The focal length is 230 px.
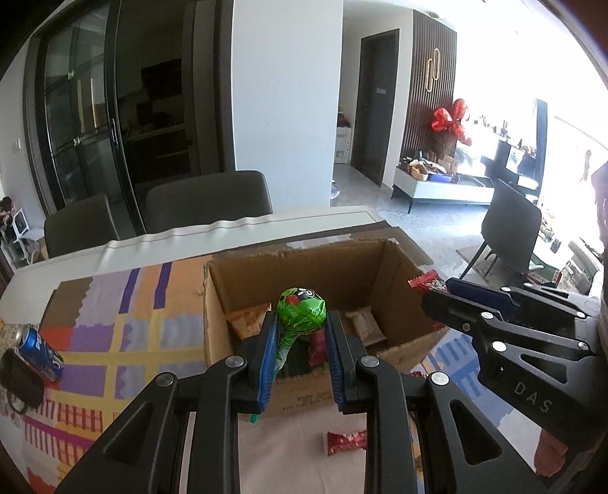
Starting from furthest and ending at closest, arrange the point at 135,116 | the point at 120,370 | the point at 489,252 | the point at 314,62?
the point at 135,116 > the point at 489,252 > the point at 314,62 > the point at 120,370

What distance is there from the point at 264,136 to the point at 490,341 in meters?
1.31

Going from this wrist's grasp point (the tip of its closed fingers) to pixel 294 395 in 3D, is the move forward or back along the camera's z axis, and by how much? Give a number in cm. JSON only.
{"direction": "forward", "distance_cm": 5.0}

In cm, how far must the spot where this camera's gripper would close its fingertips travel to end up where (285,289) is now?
16.8

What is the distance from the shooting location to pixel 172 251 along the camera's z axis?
1.640 ft

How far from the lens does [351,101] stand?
2864mm

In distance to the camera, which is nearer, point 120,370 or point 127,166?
point 120,370

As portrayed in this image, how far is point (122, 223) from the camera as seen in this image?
4.246 feet

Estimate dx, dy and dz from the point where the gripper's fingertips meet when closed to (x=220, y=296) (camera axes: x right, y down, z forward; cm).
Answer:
(-10.0, 1.3, 14.6)

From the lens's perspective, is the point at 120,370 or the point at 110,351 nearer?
the point at 120,370

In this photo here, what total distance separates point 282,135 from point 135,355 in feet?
4.04

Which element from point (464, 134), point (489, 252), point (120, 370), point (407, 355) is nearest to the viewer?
point (407, 355)

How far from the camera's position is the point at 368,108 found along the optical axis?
108.30 inches

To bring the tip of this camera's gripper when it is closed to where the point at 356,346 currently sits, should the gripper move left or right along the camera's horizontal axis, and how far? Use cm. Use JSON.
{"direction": "right", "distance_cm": 2.4}

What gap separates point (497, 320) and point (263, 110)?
129.5 cm

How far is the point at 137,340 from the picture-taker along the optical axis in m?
0.31

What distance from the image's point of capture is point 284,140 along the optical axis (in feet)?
3.90

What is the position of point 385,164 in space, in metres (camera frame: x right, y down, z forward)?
(1.005, -1.127, 2.510)

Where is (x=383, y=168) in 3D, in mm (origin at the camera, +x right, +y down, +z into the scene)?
(1034, -1134, 2664)

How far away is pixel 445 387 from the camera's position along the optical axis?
0.198 feet

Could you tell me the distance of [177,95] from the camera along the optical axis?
2232 millimetres

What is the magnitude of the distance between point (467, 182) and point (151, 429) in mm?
3150

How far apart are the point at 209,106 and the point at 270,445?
1.51m

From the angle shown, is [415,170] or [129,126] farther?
[129,126]

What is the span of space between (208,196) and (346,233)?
38.6cm

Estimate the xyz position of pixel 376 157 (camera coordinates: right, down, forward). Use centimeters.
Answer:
(103.1, -139.7, 289.0)

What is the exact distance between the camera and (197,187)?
1.909 ft
